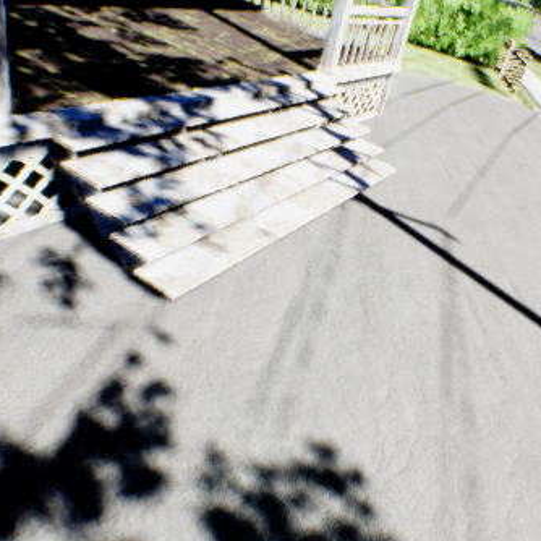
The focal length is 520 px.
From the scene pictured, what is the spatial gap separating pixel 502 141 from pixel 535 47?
22.7m

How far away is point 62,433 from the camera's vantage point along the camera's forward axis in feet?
11.7

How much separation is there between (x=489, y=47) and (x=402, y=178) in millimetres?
12864

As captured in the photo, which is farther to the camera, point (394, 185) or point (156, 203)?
point (394, 185)

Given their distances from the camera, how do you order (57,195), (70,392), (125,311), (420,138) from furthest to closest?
(420,138) > (57,195) > (125,311) > (70,392)

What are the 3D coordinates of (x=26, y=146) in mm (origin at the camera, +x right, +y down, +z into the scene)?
(-1995, -1067, 4712)

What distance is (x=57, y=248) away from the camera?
502cm

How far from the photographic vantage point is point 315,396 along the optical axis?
4092 millimetres

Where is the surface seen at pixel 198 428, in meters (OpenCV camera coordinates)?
(-0.45, 1.05, 3.73)

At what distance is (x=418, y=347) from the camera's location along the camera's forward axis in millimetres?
4734

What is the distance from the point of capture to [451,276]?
582cm

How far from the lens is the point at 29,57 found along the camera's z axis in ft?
19.4

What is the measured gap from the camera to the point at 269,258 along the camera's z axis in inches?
215

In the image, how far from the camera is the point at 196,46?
774 centimetres

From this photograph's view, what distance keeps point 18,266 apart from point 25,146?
100 centimetres

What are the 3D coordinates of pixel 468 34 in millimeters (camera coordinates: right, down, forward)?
(7078, -8457, 17054)

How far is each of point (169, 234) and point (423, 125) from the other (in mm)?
7408

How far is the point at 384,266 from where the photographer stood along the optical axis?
573cm

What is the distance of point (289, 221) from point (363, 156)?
214cm

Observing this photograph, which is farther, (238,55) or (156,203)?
(238,55)

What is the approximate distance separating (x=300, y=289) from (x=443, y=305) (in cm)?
155

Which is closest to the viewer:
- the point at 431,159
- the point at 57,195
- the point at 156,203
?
the point at 156,203

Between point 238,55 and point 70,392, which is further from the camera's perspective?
point 238,55
